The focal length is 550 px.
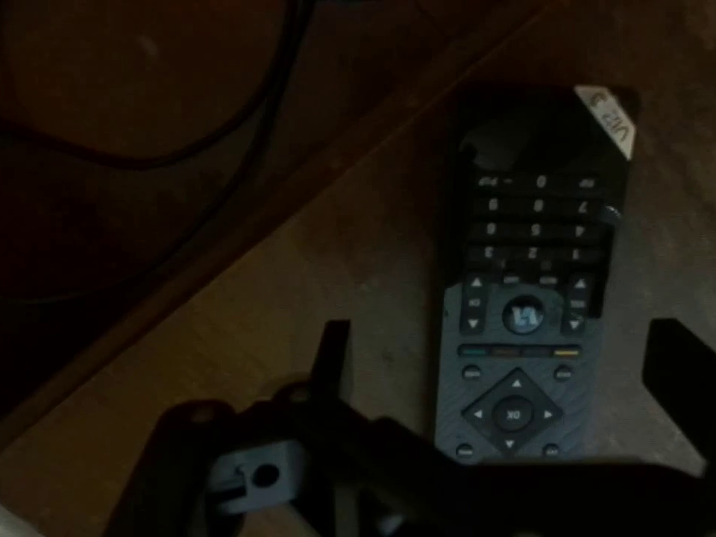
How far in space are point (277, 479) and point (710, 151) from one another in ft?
0.566

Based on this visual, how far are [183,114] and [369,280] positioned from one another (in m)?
0.175

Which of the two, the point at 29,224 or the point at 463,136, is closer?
the point at 463,136

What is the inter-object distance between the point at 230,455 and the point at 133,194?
253 mm

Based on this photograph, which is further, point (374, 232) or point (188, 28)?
point (188, 28)

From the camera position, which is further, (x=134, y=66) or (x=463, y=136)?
(x=134, y=66)

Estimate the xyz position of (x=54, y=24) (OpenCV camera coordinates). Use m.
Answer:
(-0.157, -0.127, 0.298)

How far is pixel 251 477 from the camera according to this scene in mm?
114

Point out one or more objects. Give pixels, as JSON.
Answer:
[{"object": "thin black cable", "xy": [123, 161]}]

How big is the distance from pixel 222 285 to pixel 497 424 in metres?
0.108

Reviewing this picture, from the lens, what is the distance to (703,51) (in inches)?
6.67

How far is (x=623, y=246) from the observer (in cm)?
18.9

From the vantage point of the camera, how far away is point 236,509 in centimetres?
11.3

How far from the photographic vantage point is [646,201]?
0.184 m

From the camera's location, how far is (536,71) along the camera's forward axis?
173 mm

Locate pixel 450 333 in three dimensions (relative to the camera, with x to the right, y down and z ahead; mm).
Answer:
(29, 21, 172)

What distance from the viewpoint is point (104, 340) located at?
0.727 ft

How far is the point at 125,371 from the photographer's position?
0.213 m
